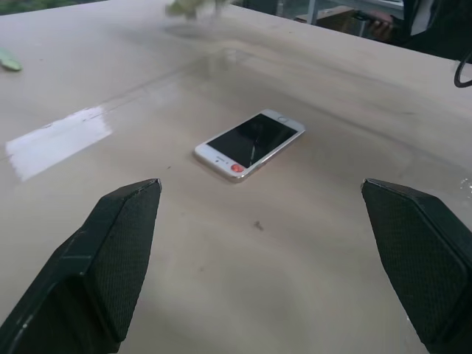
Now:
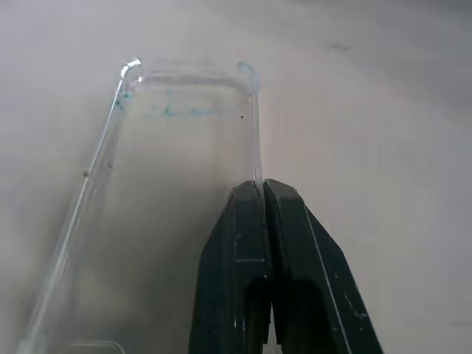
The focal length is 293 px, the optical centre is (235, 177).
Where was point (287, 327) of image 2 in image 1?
on the gripper
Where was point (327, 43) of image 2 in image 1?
[247, 217]
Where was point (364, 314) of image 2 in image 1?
on the gripper
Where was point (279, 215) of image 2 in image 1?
on the gripper
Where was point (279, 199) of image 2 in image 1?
on the gripper
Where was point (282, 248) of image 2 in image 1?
on the gripper
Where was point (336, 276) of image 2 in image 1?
on the gripper
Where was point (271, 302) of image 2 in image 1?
on the gripper
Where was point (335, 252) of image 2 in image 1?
on the gripper
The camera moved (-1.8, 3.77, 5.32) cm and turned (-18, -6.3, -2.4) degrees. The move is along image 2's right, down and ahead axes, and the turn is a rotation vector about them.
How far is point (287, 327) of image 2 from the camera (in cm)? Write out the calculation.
Same point in image 1: it moves with the camera, so can't triangulate
Depth ≈ 6.2 cm
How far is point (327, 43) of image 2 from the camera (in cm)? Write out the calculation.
Same point in image 1: (247, 217)
Lens distortion: small
Without the rotation = (247, 217) rotated by (18, 6.3, 2.4) degrees = (280, 125)
Shift in y = 125 - 43 = 82 px
Pixels from centre = 125 - 177 = -52 px
Depth = (focal length * move down - pixels from centre * move ahead) / shift = (293 * 3.77 - (-52) * 5.32) / 82 = (1104.61 - (-276.64)) / 82 = 1381.25 / 82 = 16.8 cm
